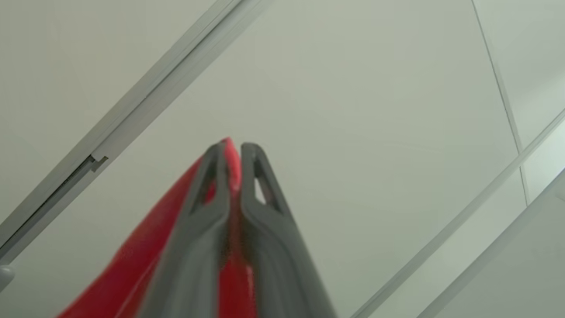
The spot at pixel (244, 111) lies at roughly 27.4 inches from the camera.
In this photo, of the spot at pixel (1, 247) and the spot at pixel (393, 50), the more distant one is the spot at pixel (393, 50).
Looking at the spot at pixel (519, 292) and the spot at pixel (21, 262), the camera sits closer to the spot at pixel (21, 262).
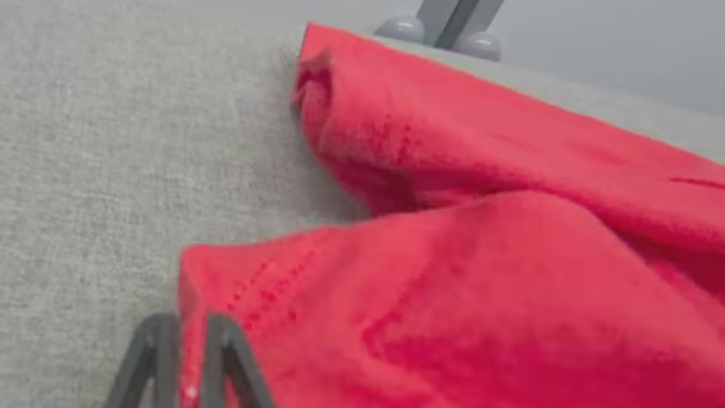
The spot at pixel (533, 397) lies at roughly 5.0 inches from the camera.
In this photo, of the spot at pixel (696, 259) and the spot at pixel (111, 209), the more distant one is the spot at pixel (696, 259).
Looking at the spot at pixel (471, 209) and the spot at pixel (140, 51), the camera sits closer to the spot at pixel (471, 209).
